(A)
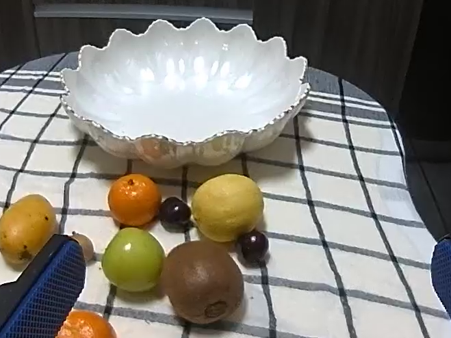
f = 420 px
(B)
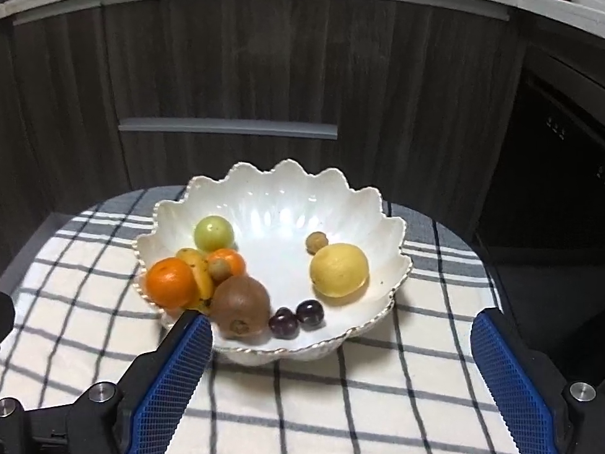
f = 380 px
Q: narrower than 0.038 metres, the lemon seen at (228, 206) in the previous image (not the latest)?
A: No.
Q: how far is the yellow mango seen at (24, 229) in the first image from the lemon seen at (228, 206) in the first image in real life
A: 0.17 metres.
